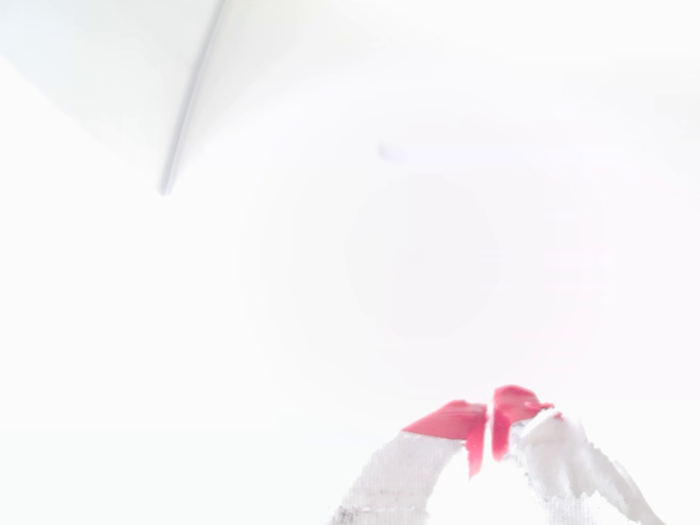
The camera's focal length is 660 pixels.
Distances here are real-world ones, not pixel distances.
Question: Judging from the image, how far is the spot at (682, 207) from the spot at (443, 371)?
Answer: ~12.2 cm.

Question: I'm trying to tell which is farther from the camera, the spot at (0, 457) or the spot at (443, 371).
Answer: The spot at (0, 457).

Question: Give me the depth of the spot at (449, 316).
Answer: ~24.9 cm.

Question: Estimate how far from the lens the spot at (682, 207) is.
Answer: ~24.5 cm.

Question: How far is it from the spot at (270, 302) over to the spot at (0, 457)?
Answer: ~18.9 cm.

Question: Please tell me the depth of the spot at (226, 207) as seen from the camera.
Answer: ~26.2 cm.

